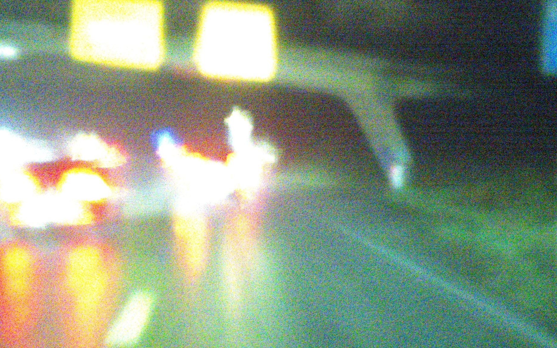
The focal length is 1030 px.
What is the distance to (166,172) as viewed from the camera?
45.0 m

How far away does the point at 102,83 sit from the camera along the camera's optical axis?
4409 centimetres

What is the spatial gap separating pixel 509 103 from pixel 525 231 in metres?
7.45

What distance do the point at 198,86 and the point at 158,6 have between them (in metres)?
3.85

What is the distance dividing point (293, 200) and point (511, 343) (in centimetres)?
3852

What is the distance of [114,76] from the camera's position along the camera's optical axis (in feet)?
145

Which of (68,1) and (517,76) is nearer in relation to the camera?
(517,76)

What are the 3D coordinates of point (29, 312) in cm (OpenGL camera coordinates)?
(-236, -131, -977)

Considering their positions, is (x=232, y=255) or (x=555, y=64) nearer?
(x=555, y=64)

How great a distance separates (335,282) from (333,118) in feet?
113

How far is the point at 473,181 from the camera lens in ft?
114

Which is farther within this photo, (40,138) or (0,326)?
(40,138)

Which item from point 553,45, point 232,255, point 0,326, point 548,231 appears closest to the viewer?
point 0,326

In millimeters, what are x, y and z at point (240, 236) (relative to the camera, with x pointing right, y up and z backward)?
(-1725, -2822, -46878)

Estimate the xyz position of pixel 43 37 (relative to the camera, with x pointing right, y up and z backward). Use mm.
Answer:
(-9893, 5703, -43247)

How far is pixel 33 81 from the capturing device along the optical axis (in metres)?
43.3

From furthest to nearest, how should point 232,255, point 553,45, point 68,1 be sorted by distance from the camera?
1. point 232,255
2. point 68,1
3. point 553,45

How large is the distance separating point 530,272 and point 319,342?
586 cm

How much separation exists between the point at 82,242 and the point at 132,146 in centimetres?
2742

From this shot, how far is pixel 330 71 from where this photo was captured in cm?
5042

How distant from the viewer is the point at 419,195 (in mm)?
37794

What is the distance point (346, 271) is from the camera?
44.1ft

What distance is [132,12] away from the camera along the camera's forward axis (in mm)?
44152
